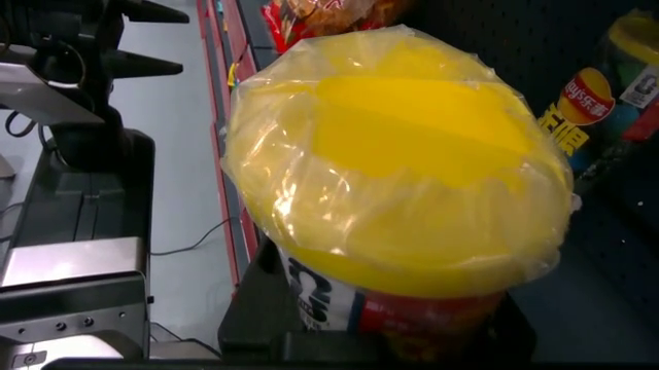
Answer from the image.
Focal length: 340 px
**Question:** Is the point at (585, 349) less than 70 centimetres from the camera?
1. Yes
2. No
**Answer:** 1

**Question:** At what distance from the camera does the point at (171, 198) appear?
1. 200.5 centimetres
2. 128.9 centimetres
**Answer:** 2

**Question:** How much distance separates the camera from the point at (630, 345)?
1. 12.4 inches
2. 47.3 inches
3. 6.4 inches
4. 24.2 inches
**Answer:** 1

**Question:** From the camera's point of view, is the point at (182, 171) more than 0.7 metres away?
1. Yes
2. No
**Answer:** 1

